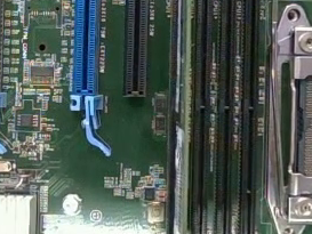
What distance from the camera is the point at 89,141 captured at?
18.3 centimetres

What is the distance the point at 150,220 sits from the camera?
0.651 feet

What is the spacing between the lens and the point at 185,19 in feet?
0.607

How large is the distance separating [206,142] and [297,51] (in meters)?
0.055

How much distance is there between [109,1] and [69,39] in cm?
2.4

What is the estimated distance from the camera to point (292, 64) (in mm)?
191

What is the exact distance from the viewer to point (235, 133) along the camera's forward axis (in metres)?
0.195

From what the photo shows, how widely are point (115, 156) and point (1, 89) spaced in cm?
5.7

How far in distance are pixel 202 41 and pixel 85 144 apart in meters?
0.067

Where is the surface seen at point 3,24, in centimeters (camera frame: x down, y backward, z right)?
(-4.0, -19.3, -6.6)

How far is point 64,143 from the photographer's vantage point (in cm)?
19.6

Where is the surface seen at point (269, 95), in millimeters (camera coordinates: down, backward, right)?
(-10, -194, 49)

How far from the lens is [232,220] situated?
19.7 cm

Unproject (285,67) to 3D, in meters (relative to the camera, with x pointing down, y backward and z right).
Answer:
(-0.021, -0.193, 0.056)

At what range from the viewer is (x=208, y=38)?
0.630 ft

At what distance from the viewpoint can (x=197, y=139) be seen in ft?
0.640

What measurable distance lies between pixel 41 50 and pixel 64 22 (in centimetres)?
1.6

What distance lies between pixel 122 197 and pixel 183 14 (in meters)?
0.083
